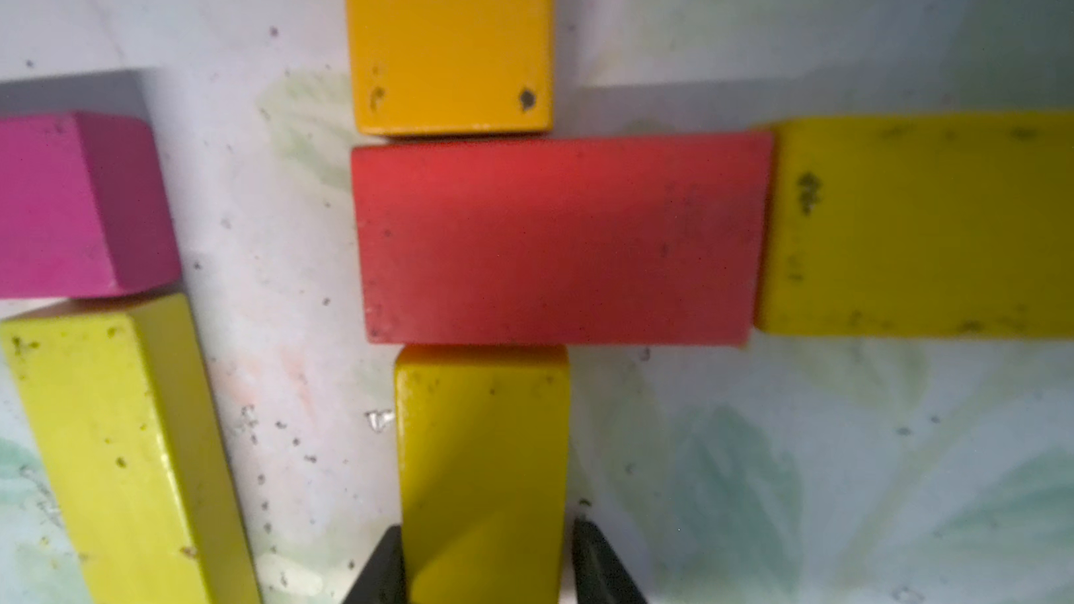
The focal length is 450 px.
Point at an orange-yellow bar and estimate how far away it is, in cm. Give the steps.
Pixel: (448, 2)
Opposite edges: (346, 6), (554, 6)
Apparent size = 554 - 346 = 208 px
Actual size ~ 2.8 cm
Distance = focal length * actual size / apparent size = 450 * 2.8 / 208 = 6.1 cm
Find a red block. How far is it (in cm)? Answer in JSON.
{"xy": [558, 238], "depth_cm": 6.6}
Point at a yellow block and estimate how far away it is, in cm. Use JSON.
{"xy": [480, 461], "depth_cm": 7.5}
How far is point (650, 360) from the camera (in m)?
0.084
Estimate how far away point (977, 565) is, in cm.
8.7
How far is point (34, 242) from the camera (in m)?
0.076
